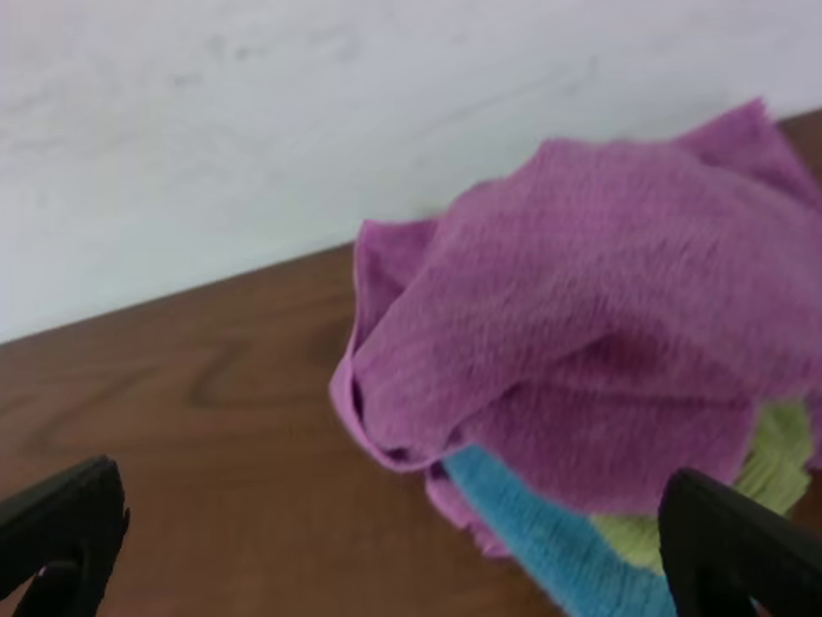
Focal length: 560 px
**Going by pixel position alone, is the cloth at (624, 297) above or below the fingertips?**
above

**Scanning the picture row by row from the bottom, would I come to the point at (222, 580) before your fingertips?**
yes

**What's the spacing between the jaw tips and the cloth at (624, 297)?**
12.4 cm

